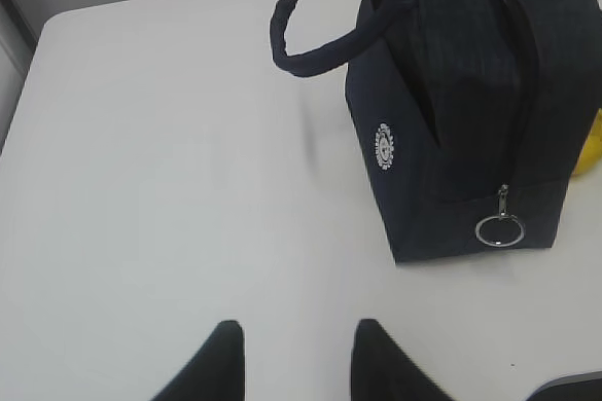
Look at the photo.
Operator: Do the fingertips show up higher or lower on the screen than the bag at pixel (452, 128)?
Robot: Lower.
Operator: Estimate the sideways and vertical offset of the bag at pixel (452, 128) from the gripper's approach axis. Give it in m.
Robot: 0.091 meters right, 0.022 meters up.
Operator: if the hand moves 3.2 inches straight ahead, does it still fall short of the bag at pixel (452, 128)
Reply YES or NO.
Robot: YES.
